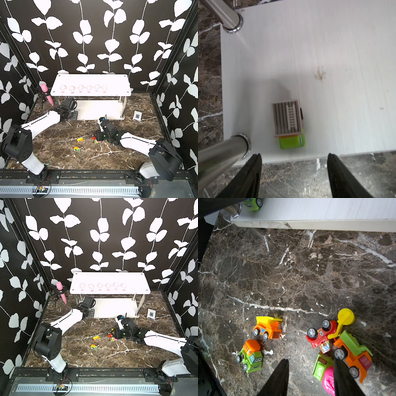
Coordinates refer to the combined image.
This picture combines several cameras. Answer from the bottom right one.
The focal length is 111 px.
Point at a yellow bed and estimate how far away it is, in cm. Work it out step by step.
Position in the image: (265, 319)
Endpoints: (256, 320), (282, 319)
Span in the image = sqrt((282 - 256)**2 + (320 - 319)**2) = 26 px
Physical span ~ 4.7 cm
Depth = focal length * physical span / span in the image = 111 * 4.7 / 26 = 20.1 cm
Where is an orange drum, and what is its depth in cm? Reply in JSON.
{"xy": [252, 345], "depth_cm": 21.6}
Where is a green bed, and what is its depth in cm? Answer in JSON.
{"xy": [356, 352], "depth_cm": 12.7}
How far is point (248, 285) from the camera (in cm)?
28.0
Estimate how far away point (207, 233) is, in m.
0.47
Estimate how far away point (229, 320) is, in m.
0.29
